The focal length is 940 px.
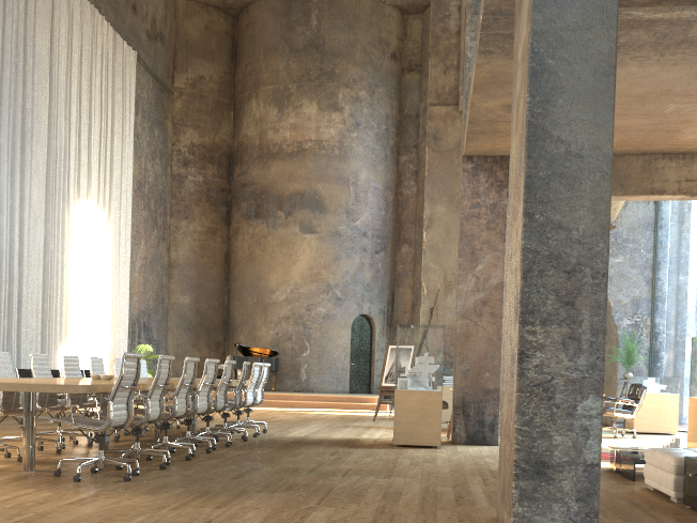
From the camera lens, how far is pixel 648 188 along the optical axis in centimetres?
1273

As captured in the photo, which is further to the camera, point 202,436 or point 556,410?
point 202,436

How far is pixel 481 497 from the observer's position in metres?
6.99

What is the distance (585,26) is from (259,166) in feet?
74.3

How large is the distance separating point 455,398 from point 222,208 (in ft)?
56.3

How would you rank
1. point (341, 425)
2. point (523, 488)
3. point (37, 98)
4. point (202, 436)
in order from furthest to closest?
point (37, 98)
point (341, 425)
point (202, 436)
point (523, 488)

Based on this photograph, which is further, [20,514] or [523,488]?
[20,514]

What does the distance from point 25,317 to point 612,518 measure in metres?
13.4

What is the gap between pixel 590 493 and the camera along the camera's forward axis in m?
4.92

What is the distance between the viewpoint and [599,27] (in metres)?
5.22

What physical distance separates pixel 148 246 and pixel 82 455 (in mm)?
16462

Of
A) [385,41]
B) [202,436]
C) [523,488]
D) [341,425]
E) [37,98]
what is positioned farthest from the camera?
[385,41]

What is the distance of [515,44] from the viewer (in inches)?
245

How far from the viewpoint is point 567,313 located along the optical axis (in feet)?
16.6

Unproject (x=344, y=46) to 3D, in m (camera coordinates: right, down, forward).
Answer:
(-0.15, -5.92, 27.48)

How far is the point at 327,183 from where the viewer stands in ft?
88.4

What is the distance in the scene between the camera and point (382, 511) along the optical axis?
6.07m

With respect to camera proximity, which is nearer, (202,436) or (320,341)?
(202,436)

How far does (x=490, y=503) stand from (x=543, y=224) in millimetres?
2496

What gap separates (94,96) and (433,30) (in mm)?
7347

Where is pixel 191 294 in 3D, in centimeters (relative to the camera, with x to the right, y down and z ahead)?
(-459, 97, 2748)

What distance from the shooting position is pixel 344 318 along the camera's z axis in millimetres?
26670

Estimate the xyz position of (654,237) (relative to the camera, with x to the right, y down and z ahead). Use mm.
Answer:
(5929, -403, 18998)
